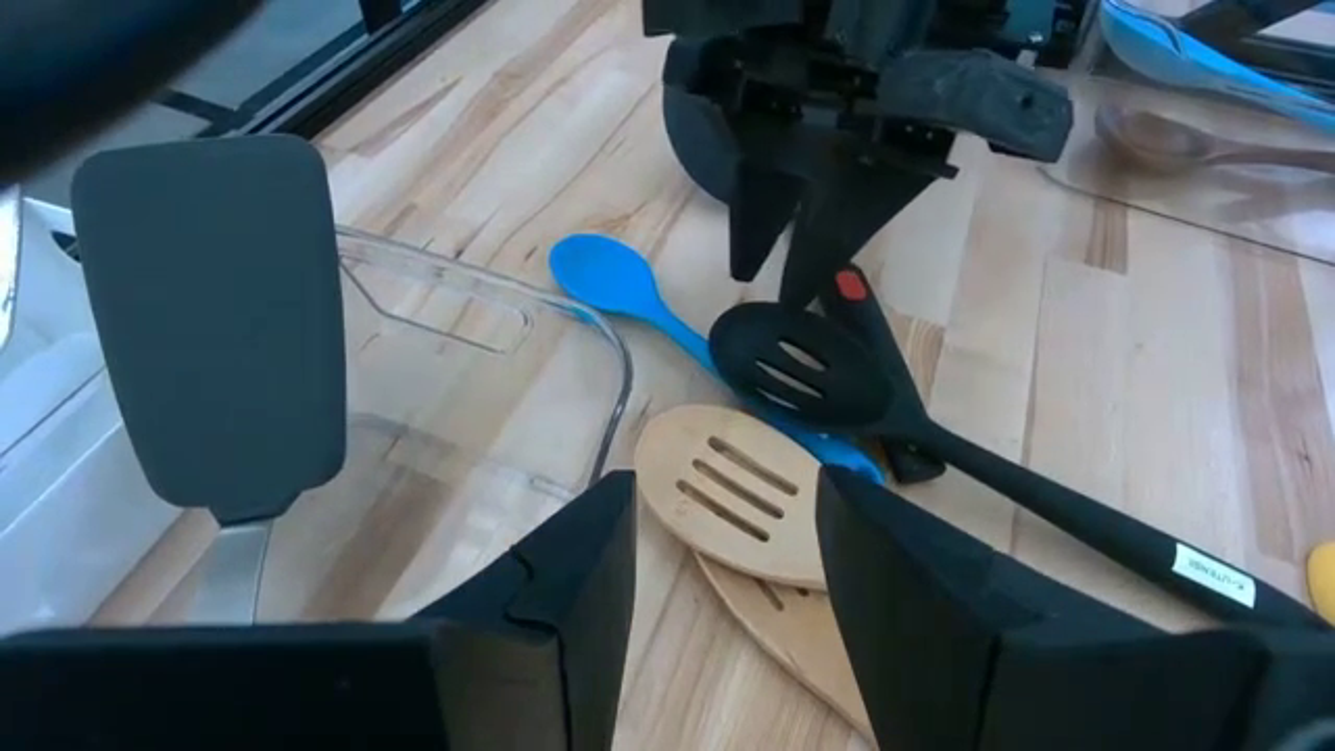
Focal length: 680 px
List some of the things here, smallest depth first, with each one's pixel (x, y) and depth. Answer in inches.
- gray spatula: [211, 265], 8.5 in
- white box: [78, 510], 9.1 in
- black utensil handle: [1219, 589], 9.8 in
- wooden spoon: [797, 628], 9.8 in
- wooden spoon: [726, 482], 10.8 in
- black slotted spoon: [804, 364], 11.5 in
- clear plastic tray: [482, 403], 12.3 in
- blue spoon: [1150, 44], 13.4 in
- blue spoon: [605, 274], 13.5 in
- clear plastic tray: [1137, 57], 13.8 in
- wooden spoon: [1148, 140], 16.7 in

